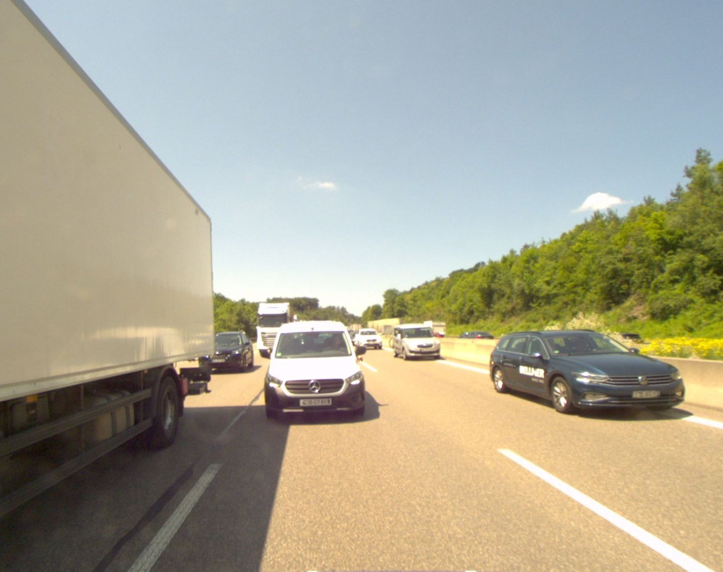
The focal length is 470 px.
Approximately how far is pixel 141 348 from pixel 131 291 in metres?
0.70

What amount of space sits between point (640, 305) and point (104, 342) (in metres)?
63.0

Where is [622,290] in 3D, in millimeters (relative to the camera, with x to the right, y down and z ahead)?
(30894, 1052, 60371)

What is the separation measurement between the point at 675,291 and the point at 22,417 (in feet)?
183

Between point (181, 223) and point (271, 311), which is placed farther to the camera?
point (271, 311)

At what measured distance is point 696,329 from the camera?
4341cm

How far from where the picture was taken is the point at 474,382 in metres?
14.2

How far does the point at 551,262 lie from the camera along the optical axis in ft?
254

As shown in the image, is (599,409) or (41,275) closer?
(41,275)

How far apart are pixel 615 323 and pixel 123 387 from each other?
59333 millimetres

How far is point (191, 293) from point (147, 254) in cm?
207

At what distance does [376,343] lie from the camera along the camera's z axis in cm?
3727

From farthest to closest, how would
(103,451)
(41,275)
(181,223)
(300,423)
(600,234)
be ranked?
(600,234)
(300,423)
(181,223)
(103,451)
(41,275)

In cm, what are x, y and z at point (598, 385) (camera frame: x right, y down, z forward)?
(395, 174, 828)

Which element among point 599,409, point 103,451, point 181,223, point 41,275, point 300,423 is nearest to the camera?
point 41,275

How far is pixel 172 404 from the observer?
6.39 m

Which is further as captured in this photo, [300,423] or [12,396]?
[300,423]

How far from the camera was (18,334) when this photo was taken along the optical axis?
2940 millimetres

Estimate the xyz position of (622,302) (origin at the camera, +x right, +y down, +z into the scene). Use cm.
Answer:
(3068, 247, 5975)

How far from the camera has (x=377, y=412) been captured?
9297mm

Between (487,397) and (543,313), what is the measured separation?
69.8m

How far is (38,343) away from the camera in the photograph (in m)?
3.17

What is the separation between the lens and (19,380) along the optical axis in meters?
2.89
